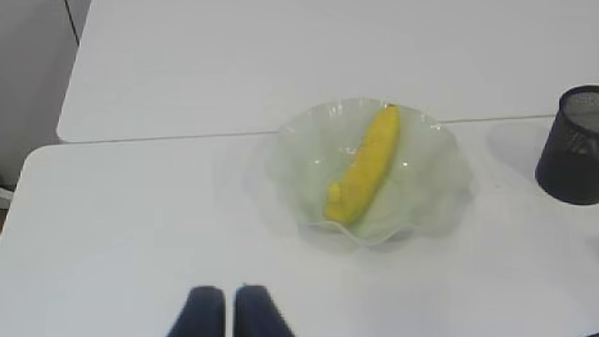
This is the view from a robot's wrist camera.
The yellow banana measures 3.8 cm across.
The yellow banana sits 66.6 cm from the camera.
